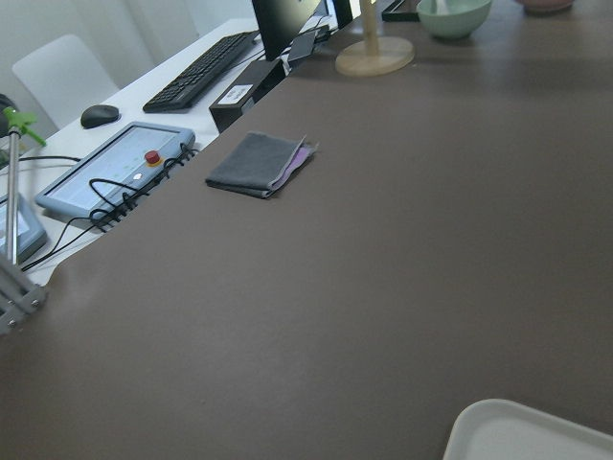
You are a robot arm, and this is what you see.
Checking: how far is the point at 341,360 from my camera right now?
[a] 103 cm
[b] 64 cm
[c] 39 cm
[c] 39 cm
How much farther than the point at 79,379 is the point at 147,279 from the camera?
[a] 7 cm
[b] 14 cm
[c] 4 cm
[d] 2 cm
[a] 7 cm
Would the point at 333,309 be more than 22 cm from the camera in this shot?
[a] No
[b] Yes
[b] Yes
The point at 226,241 and the point at 609,368: which is further from the camera?
[a] the point at 226,241
[b] the point at 609,368
[a] the point at 226,241
